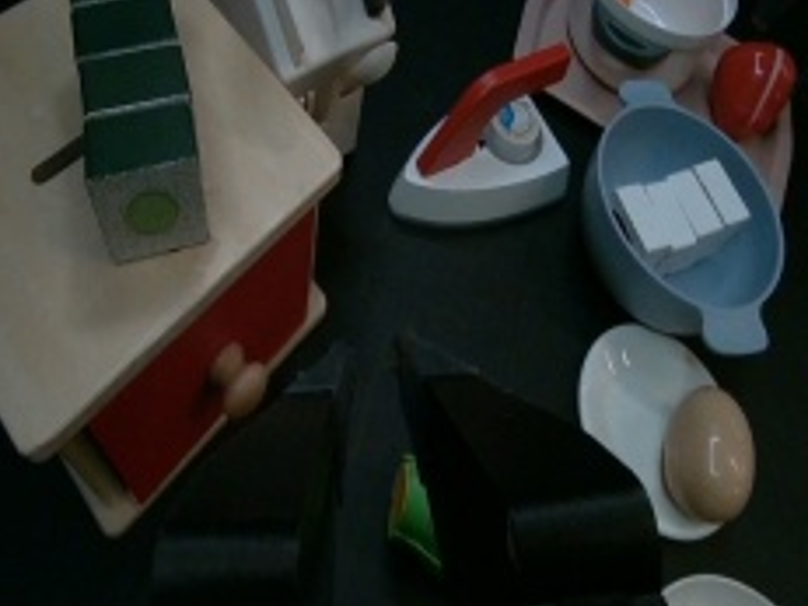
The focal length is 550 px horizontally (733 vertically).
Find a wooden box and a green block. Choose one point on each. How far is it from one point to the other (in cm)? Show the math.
Wooden box: at (89, 359), depth ≈ 19.6 cm
Green block: at (148, 19), depth ≈ 21.0 cm
Gap across the image ≈ 9.8 cm
Depth gap = 21.0 - 19.6 = 1.4 cm
Total distance = √(gap across the image² + depth gap²) = √(9.8² + 1.4²) = 9.9 cm
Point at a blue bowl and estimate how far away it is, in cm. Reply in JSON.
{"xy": [638, 134], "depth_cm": 39.3}
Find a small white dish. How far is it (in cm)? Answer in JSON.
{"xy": [631, 380], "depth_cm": 34.9}
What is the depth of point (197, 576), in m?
0.069
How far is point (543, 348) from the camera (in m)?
0.356
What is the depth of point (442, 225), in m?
0.383
